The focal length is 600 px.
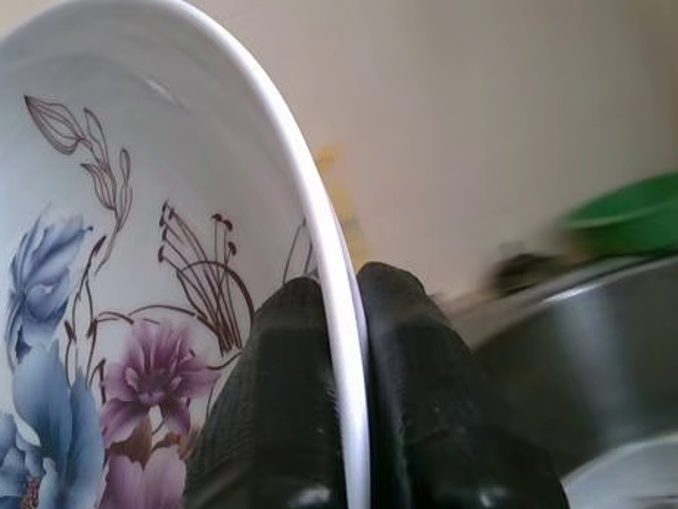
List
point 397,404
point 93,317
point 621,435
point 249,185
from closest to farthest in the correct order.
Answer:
1. point 397,404
2. point 249,185
3. point 93,317
4. point 621,435

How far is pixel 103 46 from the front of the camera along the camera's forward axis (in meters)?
0.129

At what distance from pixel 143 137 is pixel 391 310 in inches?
3.41

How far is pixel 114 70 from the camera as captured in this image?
13.3 cm

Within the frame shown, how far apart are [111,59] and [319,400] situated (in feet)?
0.337

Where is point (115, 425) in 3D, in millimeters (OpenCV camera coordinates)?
(-50, 38, 129)

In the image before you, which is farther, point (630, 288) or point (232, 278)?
point (630, 288)

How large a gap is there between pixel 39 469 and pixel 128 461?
0.033m

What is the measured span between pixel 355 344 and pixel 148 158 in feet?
0.283

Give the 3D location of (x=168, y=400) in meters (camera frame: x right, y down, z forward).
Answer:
(-0.036, 0.031, 0.123)

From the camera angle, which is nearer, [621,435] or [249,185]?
[249,185]

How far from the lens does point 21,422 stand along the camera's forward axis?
0.148m

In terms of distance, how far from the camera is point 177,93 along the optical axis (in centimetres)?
12.4

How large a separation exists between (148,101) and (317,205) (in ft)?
0.238

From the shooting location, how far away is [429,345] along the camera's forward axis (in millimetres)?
69

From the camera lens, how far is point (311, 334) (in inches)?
2.85

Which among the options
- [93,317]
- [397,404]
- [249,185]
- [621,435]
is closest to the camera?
[397,404]

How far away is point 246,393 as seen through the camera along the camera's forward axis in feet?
0.212

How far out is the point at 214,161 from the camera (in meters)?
0.121

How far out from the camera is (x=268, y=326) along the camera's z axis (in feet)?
0.242

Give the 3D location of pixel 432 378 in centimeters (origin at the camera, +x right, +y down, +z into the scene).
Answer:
(1.0, 1.3, 6.5)

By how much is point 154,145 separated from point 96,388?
5.8 centimetres

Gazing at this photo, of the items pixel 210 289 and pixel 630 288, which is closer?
pixel 210 289
